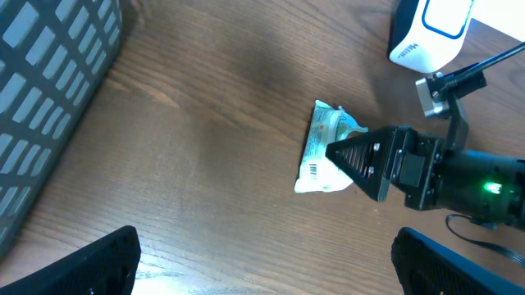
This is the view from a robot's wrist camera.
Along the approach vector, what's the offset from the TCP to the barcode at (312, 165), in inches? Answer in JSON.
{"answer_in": 8.8}

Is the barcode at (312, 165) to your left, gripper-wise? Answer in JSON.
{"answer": false}

